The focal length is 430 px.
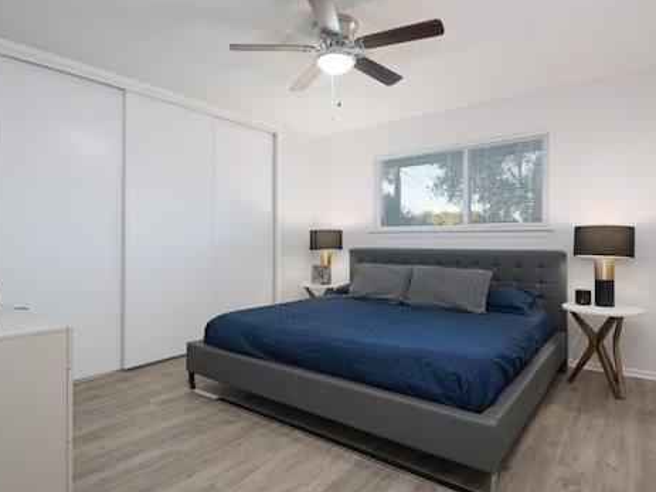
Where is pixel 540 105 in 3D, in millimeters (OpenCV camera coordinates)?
(1931, -1280, 3936)

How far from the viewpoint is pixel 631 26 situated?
275 cm

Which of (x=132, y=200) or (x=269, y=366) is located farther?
(x=132, y=200)

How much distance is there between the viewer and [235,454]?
2.34 metres

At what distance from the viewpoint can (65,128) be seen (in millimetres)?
3307

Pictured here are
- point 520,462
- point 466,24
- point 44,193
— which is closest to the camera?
point 520,462

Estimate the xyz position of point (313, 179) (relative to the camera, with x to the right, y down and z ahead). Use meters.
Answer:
(-0.19, -0.87, 5.60)

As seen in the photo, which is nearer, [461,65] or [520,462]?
[520,462]

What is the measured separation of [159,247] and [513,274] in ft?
10.6

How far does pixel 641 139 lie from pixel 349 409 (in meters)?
3.16

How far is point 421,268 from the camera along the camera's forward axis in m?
3.98

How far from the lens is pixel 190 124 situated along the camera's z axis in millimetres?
4171

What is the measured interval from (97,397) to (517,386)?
277 cm

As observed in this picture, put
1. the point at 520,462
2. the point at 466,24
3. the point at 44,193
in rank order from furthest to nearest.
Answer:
the point at 44,193 → the point at 466,24 → the point at 520,462

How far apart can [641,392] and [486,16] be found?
2863 mm

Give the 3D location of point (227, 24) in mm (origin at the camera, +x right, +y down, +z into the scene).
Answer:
(-644, -1413, 2706)

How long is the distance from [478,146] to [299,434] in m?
3.18

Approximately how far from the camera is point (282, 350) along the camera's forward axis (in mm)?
2723

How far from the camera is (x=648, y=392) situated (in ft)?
10.7

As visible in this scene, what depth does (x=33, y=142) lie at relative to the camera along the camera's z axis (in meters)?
3.12

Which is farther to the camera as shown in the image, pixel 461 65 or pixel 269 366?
pixel 461 65

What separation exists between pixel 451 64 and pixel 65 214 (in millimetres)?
3199

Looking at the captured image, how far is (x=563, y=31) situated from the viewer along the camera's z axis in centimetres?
280
